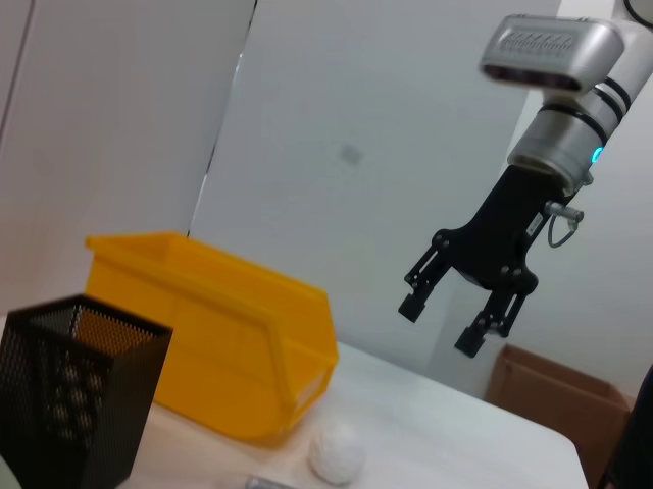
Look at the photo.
Estimate the distance between the camera and point (596, 418).
(A) 2349 millimeters
(B) 3769 millimeters
(C) 6049 millimeters
A
For point (363, 457) and point (615, 273), which is farther from the camera?
(A) point (363, 457)
(B) point (615, 273)
B
How far from the camera would you say point (460, 449) is?
(A) 453 millimeters
(B) 316 millimeters
(C) 650 millimeters
C
I'd like to know which is nearer the camera: point (296, 415) or point (76, 425).
(A) point (76, 425)
(B) point (296, 415)
A
Work out how far point (372, 262) is from the camera's viewpoint.
(A) 410 millimeters
(B) 896 millimeters
B
Next, the distance between point (296, 415) and point (363, 457).
(A) 65 millimeters
(B) 133 millimeters
A
how far is point (460, 449) from point (76, 425) in real life
(A) 285 millimeters
(B) 426 millimeters
B
